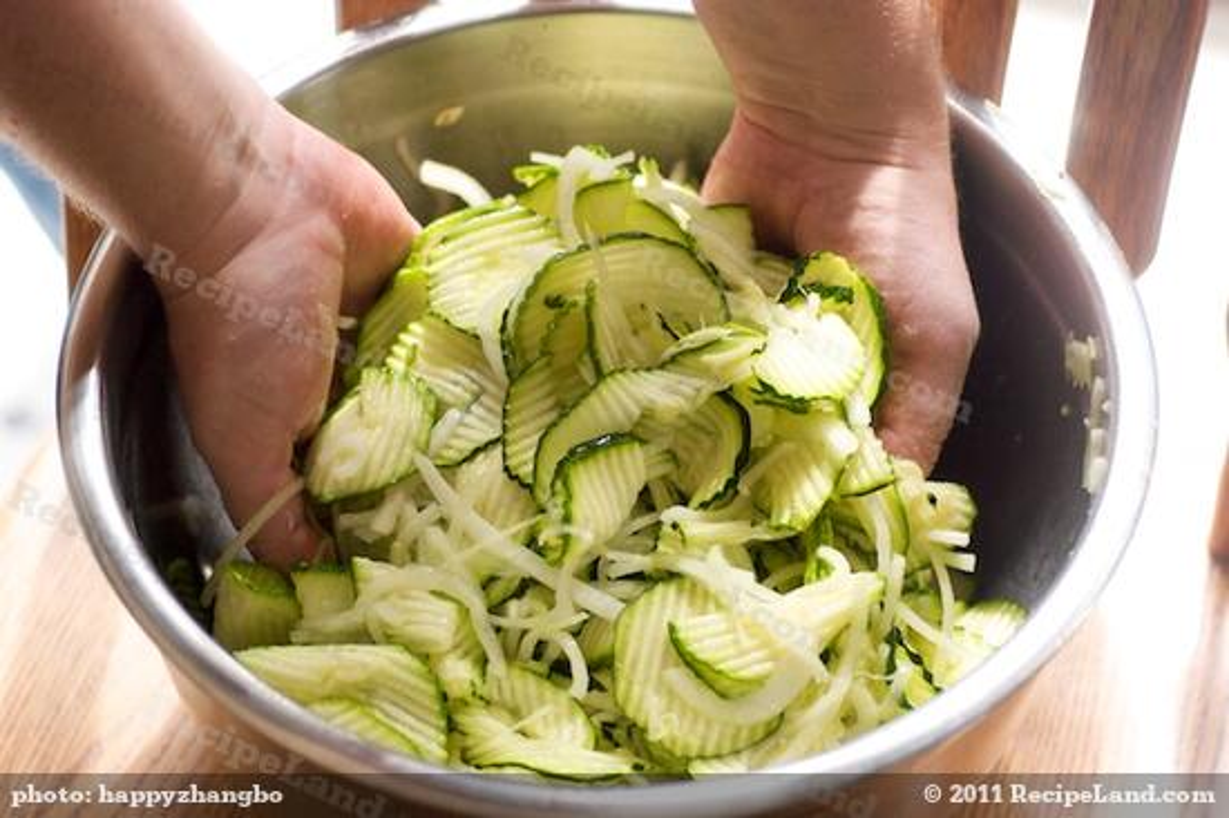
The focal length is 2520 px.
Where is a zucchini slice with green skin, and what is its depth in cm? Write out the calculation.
Location: (631, 282)
Endpoints: (510, 309), (711, 273)
Apparent size = √((711 − 510)² + (309 − 273)²) = 204 px
Real size ≈ 5.0 cm
Distance = focal length × real size / apparent size = 2520 × 5.0 / 204 = 61.8 cm
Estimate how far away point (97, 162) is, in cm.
57.5
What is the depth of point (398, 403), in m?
0.602
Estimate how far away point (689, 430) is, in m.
0.597
